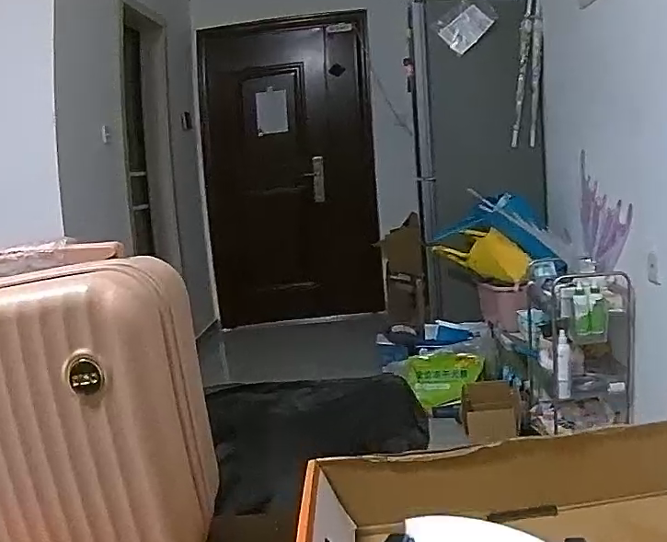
Operator: Range to the spot at pixel <524, 268>? [m] Tell me briefly.
Robot: Approximately 2.45m.
Operator: How far does the spot at pixel <73, 441> lie from the point of view of this shot? [m] Tell me briefly.
Robot: Approximately 0.43m.
Operator: Estimate, in the real 3D scene, the distance from the spot at pixel <629, 452> to the spot at pixel <524, 268>. [m] Tell me briefly.
Robot: ~2.00m
Operator: How far off is the spot at pixel <223, 254> from whoever took this picture? [m] Tell me briefly.
Robot: About 4.90m from the camera.
Operator: depth from camera for the spot at pixel <629, 452>
[m] Tell me briefly.
Robot: Close to 0.51m.
